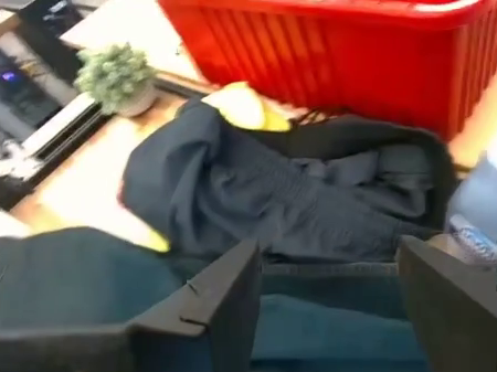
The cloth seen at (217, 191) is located 34 cm from the end effector's fingertips.
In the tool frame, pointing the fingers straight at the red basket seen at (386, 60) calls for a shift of 9 cm to the right and 6 cm up.
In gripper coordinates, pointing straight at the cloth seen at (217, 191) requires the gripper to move down.
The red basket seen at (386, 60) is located 36 cm from the end effector's fingertips.
